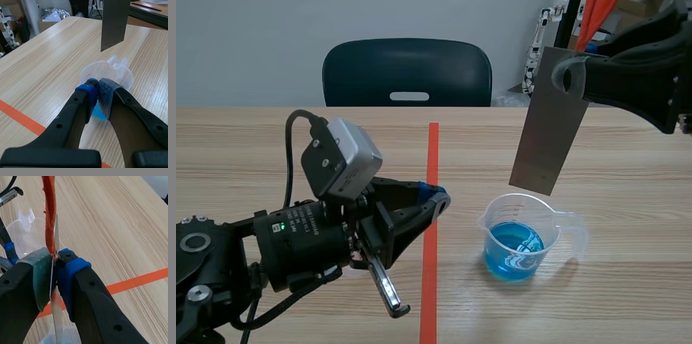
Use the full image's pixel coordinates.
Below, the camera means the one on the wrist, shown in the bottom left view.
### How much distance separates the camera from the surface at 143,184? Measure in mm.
657

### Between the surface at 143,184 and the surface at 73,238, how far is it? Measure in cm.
31

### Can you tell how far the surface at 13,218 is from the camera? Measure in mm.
526

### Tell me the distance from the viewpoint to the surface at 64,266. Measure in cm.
11

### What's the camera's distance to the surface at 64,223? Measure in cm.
53

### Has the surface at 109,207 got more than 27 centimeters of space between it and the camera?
yes

